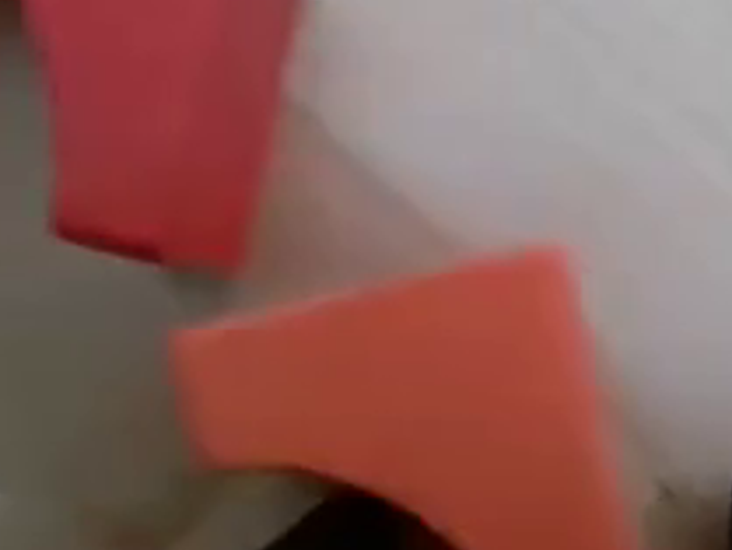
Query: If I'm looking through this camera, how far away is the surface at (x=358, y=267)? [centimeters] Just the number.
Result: 10.3
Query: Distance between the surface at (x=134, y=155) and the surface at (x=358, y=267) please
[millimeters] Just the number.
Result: 32
